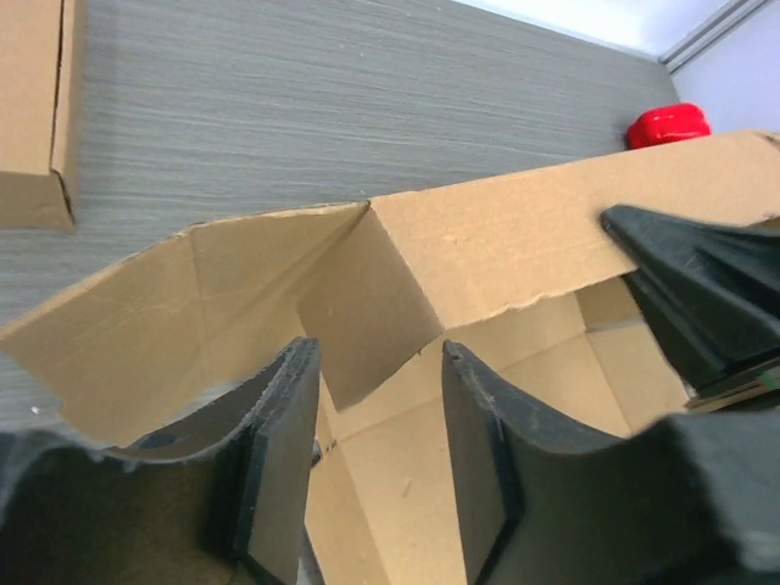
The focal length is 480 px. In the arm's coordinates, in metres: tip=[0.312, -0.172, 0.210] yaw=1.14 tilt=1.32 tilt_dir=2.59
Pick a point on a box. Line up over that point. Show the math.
Box: at (502, 265)
Going straight down, the gripper lands at: (255, 432)
Gap right in the picture ≈ 0.049 m
Gap up in the picture ≈ 0.040 m
Picture right, in the arm's axes = (cos(yaw), sin(yaw)) = (cos(1.14), sin(1.14)) = (0.418, 0.909)
Picture up, in the arm's axes = (-sin(yaw), cos(yaw)) = (-0.909, 0.418)
Move = gap right · picture right + gap up · picture up = 0.049 · (0.418, 0.909) + 0.040 · (-0.909, 0.418) = (-0.016, 0.061) m
New position = tip + move = (0.312, -0.172) + (-0.016, 0.061) = (0.296, -0.111) m
Length of the move = √((-0.016)² + 0.061²) = 0.063 m
Lined up before the move (within 0.02 m)? 0.063 ≥ 0.02, so no
